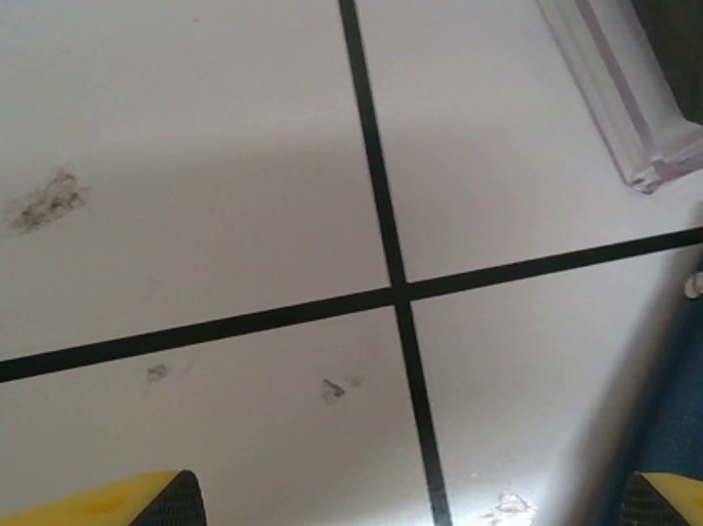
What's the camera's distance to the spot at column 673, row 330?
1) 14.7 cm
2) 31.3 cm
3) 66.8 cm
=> 1
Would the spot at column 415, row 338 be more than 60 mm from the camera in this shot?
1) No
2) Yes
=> 2
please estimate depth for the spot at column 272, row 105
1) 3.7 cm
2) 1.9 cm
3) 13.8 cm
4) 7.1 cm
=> 3
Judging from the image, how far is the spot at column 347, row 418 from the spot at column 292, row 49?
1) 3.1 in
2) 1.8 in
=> 1
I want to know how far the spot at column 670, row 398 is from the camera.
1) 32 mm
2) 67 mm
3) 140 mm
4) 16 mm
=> 3
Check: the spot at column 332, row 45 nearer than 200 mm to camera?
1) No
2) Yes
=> 2
